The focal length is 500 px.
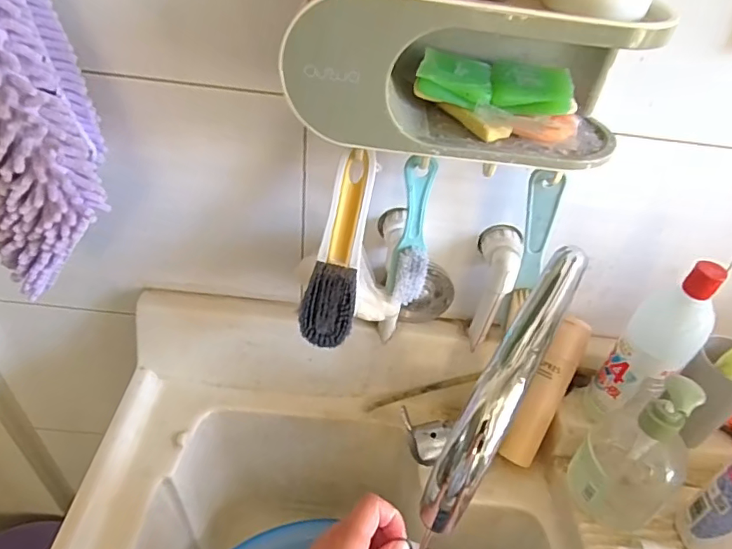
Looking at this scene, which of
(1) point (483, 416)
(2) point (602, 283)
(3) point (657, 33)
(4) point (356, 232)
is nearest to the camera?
(1) point (483, 416)

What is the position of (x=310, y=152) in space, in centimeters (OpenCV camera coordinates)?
(-5.2, -11.3, 46.4)

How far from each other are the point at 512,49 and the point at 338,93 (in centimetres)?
16.4

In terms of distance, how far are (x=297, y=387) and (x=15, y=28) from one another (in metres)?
0.42

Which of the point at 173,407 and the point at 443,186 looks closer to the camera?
the point at 443,186

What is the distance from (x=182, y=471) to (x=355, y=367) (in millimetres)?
218

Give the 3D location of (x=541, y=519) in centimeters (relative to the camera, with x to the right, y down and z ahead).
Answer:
(18.4, 25.6, 52.4)

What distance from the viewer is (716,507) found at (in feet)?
1.47

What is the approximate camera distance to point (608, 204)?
495 millimetres

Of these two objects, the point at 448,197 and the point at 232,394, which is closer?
the point at 448,197

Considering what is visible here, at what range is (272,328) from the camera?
1.914 feet

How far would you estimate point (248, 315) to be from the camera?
58.3 centimetres

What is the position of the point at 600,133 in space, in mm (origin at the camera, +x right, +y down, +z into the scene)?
(183, -110, 391)

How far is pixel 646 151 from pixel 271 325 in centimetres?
42.3

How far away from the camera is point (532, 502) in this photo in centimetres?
54.0

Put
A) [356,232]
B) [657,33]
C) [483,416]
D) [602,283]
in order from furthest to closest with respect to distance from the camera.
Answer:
[602,283], [356,232], [657,33], [483,416]

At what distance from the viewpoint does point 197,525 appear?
0.59 metres

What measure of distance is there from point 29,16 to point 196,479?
18.43 inches

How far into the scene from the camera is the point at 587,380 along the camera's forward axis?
22.43 inches

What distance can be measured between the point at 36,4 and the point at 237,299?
32.7 centimetres

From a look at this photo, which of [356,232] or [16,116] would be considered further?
[356,232]

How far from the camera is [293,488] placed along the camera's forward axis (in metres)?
0.70

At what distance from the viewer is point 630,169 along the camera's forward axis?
47.2cm
